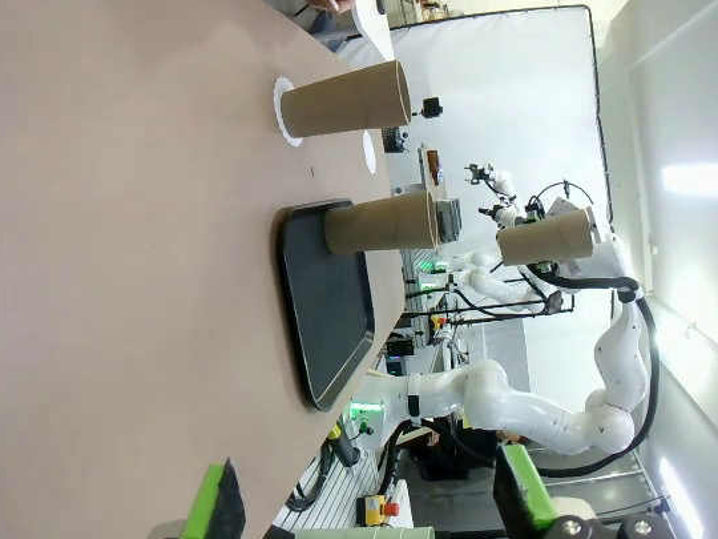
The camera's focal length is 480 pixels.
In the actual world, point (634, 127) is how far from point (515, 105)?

Around 115 centimetres.

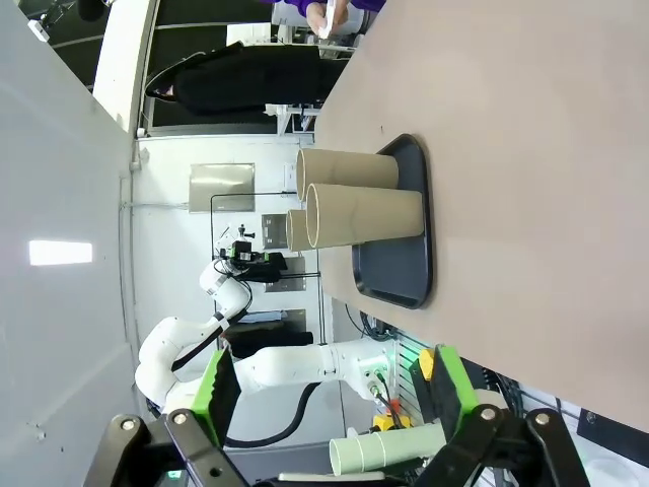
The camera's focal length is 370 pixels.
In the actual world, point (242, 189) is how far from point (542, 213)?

Around 423 centimetres.

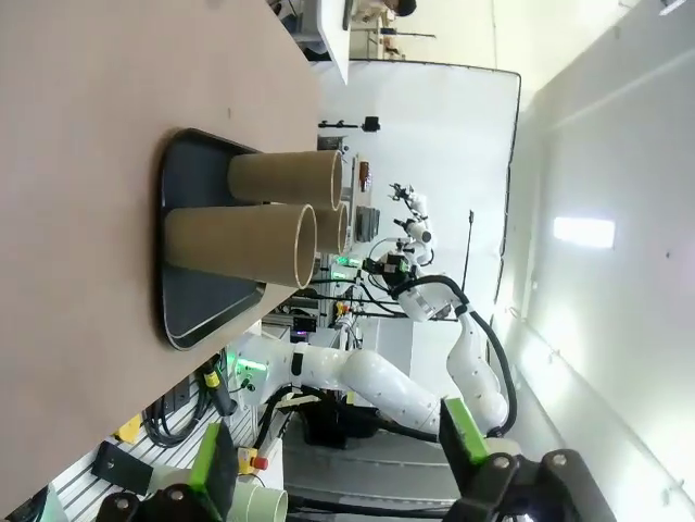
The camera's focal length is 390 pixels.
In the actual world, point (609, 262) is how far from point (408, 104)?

Around 214 centimetres.

